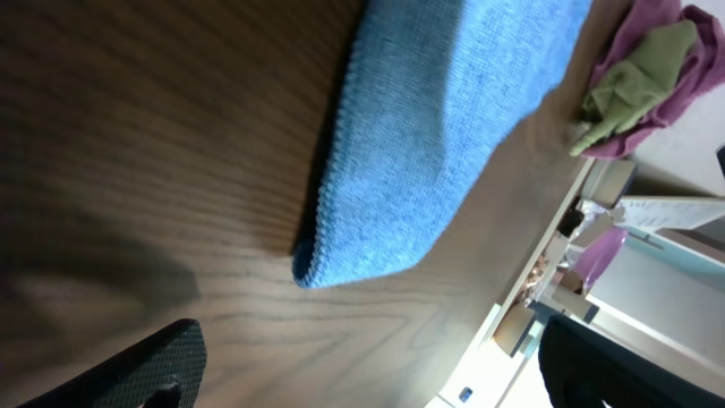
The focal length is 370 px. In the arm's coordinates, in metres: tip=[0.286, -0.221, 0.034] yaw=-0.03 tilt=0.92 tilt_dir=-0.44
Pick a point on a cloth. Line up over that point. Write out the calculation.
Cloth: pixel (459, 61)
Where the gripper would land: (252, 246)
Offset right in the image ~ 0.080 m
Offset up in the image ~ 0.038 m
Image right, in the arm's axes = (cos(yaw), sin(yaw)) = (cos(-0.03), sin(-0.03)) = (1.000, -0.030)
Image up, in the arm's axes = (-sin(yaw), cos(yaw)) = (0.030, 1.000)
Move = offset right * image right + offset up * image up = 0.080 * (1.000, -0.030) + 0.038 * (0.030, 1.000) = (0.081, 0.036) m
New position = tip + move = (0.286, -0.221) + (0.081, 0.036) = (0.367, -0.185) m
Length of the move = sqrt(0.081**2 + 0.036**2) = 0.089 m
Lined up before moving (within 0.02 m)? 0.089 >= 0.02, so no
